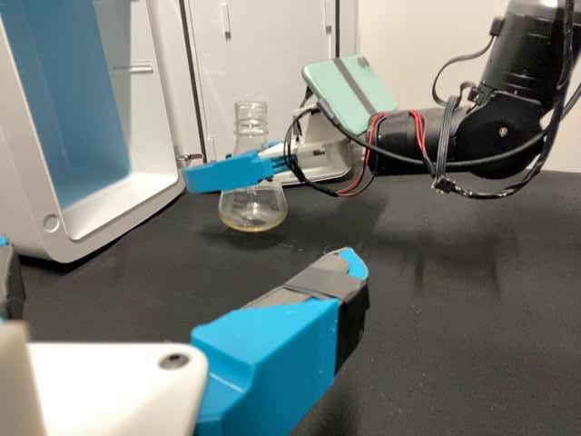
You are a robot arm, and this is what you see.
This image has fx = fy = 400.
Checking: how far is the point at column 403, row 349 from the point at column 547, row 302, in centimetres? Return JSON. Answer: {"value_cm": 14.5}
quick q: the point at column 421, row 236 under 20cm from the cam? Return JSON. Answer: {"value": false}
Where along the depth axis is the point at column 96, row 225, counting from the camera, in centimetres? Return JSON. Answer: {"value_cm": 48.9}
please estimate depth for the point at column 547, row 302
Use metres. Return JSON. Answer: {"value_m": 0.357}
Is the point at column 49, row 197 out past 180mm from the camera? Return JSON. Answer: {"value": true}
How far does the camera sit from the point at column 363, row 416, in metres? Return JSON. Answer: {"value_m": 0.263}
